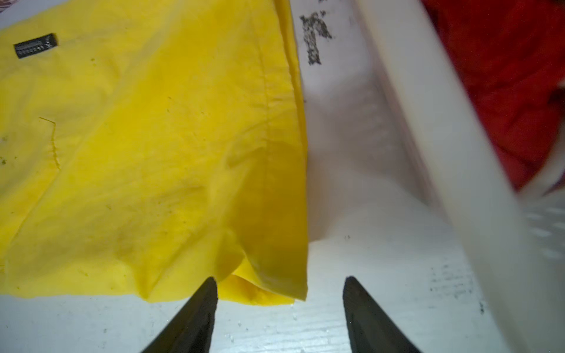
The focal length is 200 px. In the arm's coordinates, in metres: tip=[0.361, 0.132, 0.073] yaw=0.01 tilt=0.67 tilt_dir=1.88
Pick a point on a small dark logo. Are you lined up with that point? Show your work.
Small dark logo: pixel (48, 39)
Where the gripper would land if lowered straight down: (297, 257)
Gap right in the image ≈ -0.240 m
Gap up in the image ≈ 0.191 m
Image right, in the arm's axes = (cos(yaw), sin(yaw)) = (cos(0.01), sin(0.01)) = (1.000, 0.010)
Image up, in the arm's axes = (-sin(yaw), cos(yaw)) = (-0.010, 1.000)
Move = gap right * image right + gap up * image up = -0.240 * (1.000, 0.010) + 0.191 * (-0.010, 1.000) = (-0.242, 0.189) m
Target = tip + move = (0.361, 0.132) + (-0.242, 0.189) = (0.119, 0.321) m
Length of the move = sqrt((-0.242)^2 + 0.189^2) = 0.307 m
Lined up (within 0.02 m)? 0.307 >= 0.02, so no
